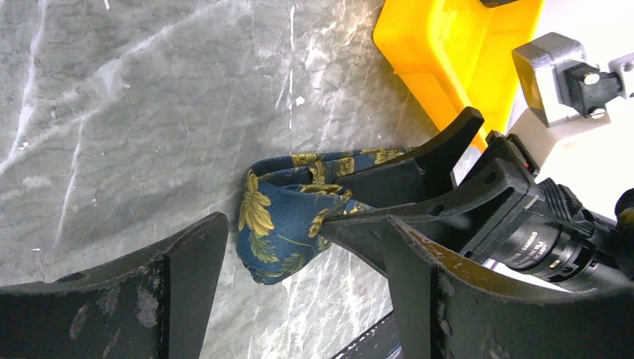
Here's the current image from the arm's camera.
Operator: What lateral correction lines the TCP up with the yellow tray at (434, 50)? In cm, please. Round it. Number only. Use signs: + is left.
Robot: -9
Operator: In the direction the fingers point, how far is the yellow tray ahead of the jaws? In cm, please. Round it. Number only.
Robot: 15
